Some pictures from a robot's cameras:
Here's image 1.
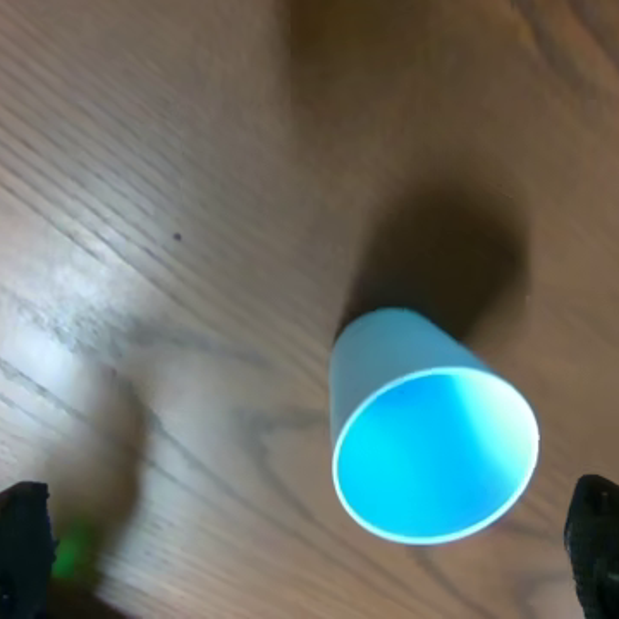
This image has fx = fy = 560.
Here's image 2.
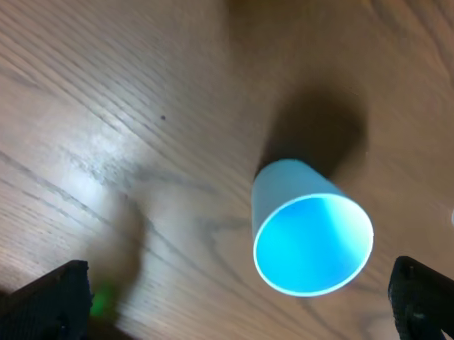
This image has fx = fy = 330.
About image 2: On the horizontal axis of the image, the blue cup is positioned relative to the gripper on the right.
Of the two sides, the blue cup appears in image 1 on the right.
